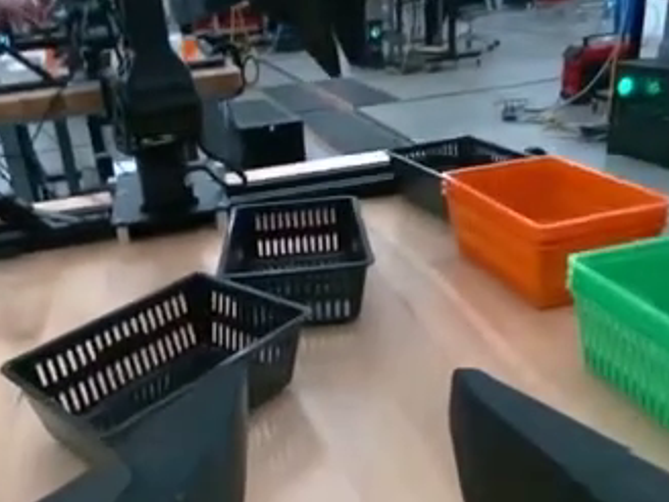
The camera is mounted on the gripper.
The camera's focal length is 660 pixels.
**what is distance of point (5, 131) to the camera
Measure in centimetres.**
213.6 cm

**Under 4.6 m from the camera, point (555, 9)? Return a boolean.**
false

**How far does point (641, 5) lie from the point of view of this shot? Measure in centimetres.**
392.7 cm

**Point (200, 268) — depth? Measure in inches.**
24.3 in

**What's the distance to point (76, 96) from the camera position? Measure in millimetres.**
1971 mm

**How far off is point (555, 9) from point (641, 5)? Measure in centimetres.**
211.4 cm

